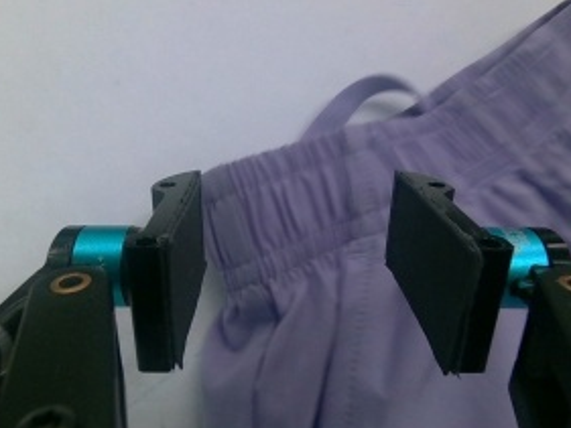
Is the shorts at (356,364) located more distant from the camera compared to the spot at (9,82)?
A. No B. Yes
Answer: A
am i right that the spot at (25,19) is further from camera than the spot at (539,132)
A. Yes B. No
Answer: B
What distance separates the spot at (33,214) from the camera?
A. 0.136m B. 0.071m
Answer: A
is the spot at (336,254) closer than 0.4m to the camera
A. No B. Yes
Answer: B
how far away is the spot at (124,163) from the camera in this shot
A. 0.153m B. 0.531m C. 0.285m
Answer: A
